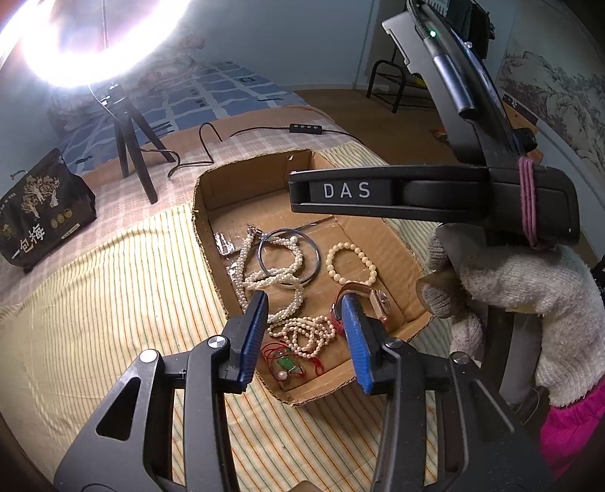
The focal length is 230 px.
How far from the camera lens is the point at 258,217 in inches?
11.82

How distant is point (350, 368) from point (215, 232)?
21.8cm

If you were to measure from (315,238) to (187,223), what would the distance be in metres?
0.17

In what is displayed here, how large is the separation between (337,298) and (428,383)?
164 millimetres

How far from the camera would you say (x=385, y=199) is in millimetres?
82

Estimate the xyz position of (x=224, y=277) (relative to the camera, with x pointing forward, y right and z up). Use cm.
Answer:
(22.4, -8.0, -3.9)

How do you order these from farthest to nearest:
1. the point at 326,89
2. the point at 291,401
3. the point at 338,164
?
1. the point at 326,89
2. the point at 338,164
3. the point at 291,401

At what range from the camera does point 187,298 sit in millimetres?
230

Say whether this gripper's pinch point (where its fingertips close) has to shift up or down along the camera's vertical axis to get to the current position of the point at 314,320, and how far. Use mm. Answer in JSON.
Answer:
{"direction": "down", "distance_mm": 47}

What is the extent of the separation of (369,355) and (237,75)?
3.864ft

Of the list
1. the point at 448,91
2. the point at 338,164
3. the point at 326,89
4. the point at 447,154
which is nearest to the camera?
the point at 448,91

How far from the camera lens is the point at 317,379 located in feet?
0.62

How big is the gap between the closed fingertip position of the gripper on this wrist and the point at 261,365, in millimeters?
88

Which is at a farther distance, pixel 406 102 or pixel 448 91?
pixel 406 102

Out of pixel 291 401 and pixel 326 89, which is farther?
pixel 326 89

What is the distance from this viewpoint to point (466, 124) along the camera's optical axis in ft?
0.21

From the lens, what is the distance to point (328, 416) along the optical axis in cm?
17.3

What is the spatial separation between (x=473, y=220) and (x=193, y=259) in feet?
0.91

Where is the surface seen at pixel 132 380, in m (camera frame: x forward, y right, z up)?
(0.050, -0.055, -0.046)

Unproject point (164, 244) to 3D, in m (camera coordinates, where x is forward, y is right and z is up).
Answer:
(0.268, -0.181, -0.007)

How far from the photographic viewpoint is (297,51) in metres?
1.33

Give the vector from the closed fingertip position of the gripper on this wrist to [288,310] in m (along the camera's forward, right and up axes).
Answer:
(0.091, -0.014, -0.036)

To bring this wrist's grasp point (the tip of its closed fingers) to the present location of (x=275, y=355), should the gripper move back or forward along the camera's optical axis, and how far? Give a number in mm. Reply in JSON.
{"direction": "forward", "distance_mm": 70}

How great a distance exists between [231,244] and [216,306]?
7.6 centimetres

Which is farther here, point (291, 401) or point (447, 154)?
point (447, 154)

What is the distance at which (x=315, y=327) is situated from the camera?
0.22 meters

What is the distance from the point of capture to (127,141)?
25.9 centimetres
